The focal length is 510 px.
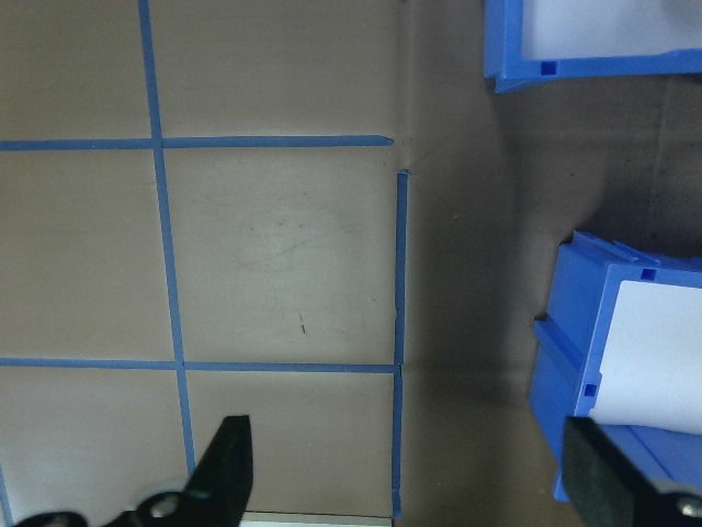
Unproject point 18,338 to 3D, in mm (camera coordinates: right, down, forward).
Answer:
(-379, 84, 568)

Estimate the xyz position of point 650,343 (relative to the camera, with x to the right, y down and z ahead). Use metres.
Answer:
(0.286, 0.077, 0.491)

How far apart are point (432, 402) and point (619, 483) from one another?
462 mm

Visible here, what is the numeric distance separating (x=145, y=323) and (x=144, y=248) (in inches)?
3.31

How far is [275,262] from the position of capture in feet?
1.731

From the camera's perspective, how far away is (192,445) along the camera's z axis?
23.24 inches

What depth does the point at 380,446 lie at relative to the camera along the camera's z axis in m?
0.574

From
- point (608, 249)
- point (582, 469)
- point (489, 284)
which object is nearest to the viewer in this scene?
point (582, 469)

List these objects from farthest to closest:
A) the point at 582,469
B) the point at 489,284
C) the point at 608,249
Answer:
1. the point at 489,284
2. the point at 608,249
3. the point at 582,469

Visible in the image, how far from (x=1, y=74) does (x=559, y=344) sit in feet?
1.952

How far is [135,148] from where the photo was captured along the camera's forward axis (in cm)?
50.7

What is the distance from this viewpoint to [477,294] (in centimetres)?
52.3

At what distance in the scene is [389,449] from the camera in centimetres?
57.4

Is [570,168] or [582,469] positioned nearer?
[582,469]

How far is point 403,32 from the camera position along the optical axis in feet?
1.525

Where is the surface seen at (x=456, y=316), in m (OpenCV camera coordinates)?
(0.106, 0.055, 0.530)

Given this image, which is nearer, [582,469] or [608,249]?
[582,469]

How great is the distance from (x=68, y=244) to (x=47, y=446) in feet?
0.835

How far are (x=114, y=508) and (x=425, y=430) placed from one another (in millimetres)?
392

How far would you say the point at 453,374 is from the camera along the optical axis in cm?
54.6

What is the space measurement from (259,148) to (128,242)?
0.172m

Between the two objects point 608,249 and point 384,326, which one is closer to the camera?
point 608,249

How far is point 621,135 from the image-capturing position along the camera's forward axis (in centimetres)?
47.5
